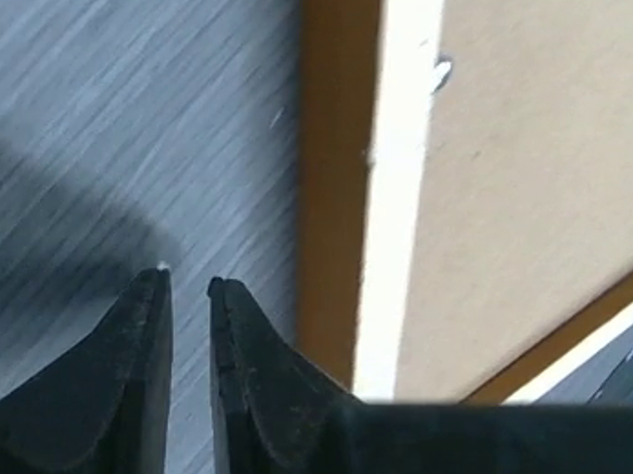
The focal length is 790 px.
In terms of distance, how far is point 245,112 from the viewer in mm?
146

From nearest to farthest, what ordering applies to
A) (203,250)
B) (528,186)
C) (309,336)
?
1. (203,250)
2. (309,336)
3. (528,186)

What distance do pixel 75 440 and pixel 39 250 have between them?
0.214 feet

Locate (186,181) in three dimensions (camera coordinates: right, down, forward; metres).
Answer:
(-0.024, -0.010, 0.144)

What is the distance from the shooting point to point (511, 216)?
22.9 cm

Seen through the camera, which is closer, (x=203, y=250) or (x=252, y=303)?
(x=252, y=303)

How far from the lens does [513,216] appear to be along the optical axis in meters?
0.229

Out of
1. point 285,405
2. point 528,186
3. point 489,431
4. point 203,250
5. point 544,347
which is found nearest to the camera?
point 489,431

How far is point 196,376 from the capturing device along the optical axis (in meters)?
0.176

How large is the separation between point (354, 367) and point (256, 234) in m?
0.043

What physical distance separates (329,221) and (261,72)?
38 mm

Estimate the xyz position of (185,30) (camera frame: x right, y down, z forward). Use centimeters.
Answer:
(-2.2, -3.4, 12.6)

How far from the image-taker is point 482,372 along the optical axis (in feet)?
0.905

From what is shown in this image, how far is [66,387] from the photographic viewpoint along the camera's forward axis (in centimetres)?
8.6

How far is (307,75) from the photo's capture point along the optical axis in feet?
0.494

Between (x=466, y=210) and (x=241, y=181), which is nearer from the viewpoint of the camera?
(x=241, y=181)

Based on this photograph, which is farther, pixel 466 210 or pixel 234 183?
pixel 466 210

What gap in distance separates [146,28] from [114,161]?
23 mm

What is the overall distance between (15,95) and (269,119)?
0.053 meters

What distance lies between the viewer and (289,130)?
15.6 cm

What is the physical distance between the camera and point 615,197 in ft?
0.882

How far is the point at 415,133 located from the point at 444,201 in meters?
0.047

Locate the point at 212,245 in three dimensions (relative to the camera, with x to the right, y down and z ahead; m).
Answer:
(-0.021, 0.002, 0.158)
